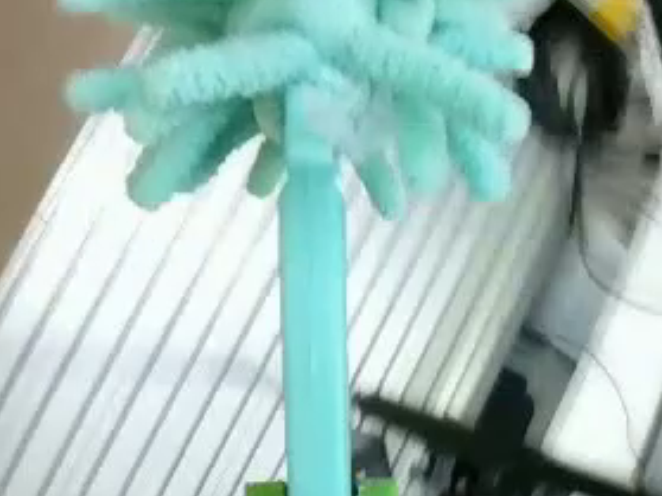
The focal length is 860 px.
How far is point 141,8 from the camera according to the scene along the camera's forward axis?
112 millimetres

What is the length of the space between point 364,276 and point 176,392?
7.54 inches

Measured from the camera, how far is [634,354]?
810 millimetres

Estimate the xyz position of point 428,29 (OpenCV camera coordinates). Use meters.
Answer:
(0.014, -0.032, 0.121)

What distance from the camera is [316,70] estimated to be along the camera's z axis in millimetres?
111

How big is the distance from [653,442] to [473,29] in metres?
0.815

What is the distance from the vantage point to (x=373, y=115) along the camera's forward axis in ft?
0.400

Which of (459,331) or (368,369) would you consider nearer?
(368,369)

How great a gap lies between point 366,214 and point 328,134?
2.000 ft

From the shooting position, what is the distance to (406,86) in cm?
11.7

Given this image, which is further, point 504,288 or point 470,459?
point 504,288

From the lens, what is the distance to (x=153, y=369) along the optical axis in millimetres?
623

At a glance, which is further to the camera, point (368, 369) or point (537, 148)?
point (537, 148)

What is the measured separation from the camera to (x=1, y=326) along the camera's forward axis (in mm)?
552

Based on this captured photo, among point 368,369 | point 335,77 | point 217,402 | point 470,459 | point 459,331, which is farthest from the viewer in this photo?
point 459,331

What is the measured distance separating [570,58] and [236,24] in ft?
2.575

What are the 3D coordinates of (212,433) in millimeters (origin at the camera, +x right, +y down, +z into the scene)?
(-93, 143, 656)

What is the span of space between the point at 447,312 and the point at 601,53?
1.052 ft

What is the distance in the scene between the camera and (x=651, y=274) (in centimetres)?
81.4

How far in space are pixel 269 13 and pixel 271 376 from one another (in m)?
0.593

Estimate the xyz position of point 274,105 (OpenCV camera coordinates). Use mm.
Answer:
(-8, -19, 116)

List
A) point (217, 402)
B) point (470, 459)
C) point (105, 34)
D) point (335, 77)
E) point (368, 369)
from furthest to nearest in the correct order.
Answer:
1. point (368, 369)
2. point (217, 402)
3. point (470, 459)
4. point (105, 34)
5. point (335, 77)

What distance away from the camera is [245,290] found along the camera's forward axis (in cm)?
66.4
